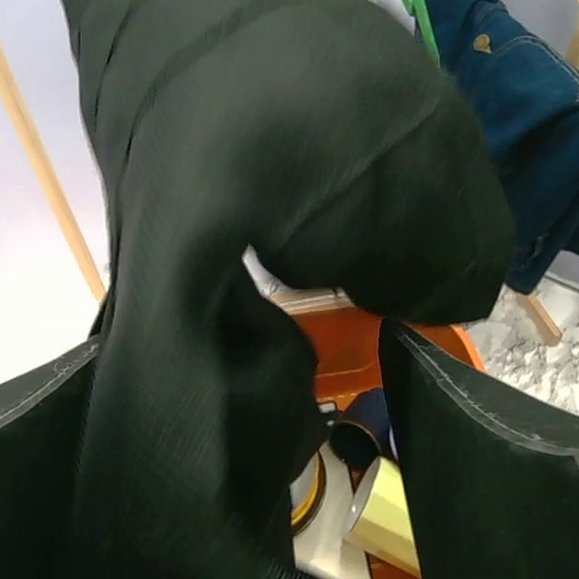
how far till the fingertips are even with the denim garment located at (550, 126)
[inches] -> 12.4 in
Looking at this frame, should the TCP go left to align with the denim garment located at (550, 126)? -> nope
